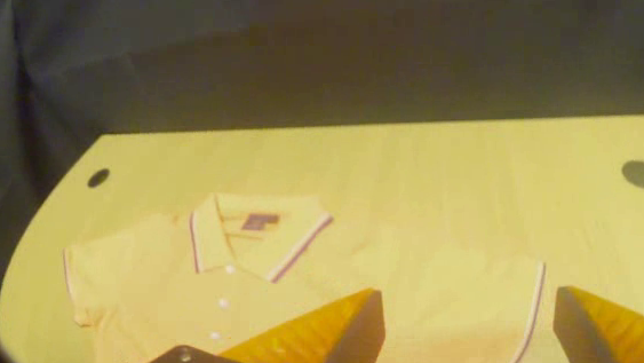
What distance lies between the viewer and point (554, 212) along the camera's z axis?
0.999 ft

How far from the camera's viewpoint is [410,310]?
27.5 cm

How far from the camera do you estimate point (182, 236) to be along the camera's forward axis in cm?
42.3

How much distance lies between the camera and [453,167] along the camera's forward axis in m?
0.411

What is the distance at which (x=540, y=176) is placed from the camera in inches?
13.84

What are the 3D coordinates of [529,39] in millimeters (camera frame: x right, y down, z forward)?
(254, -208, 381)

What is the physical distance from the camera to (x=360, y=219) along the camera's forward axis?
1.257ft

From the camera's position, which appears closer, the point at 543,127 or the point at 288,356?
the point at 288,356

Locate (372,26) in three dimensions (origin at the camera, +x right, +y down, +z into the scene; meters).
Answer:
(0.054, -0.226, 0.439)

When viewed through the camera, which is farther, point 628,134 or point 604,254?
point 628,134

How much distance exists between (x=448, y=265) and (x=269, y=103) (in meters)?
0.399

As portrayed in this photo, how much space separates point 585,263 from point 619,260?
0.033 m

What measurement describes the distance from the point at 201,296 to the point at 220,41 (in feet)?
1.307

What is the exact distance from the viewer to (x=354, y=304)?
0.143 metres

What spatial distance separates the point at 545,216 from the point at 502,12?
0.958 feet

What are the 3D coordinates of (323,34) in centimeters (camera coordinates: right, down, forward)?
(-1.0, -22.0, 46.7)

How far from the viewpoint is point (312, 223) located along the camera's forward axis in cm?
39.8

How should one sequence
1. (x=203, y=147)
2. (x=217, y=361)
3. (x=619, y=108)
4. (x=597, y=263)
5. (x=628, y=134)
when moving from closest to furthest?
(x=217, y=361), (x=597, y=263), (x=628, y=134), (x=619, y=108), (x=203, y=147)

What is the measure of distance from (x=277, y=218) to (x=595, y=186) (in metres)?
0.356

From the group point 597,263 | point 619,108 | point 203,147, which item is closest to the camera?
point 597,263

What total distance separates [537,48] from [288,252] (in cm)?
41.4

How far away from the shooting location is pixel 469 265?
0.961ft

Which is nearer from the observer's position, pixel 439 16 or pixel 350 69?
pixel 439 16
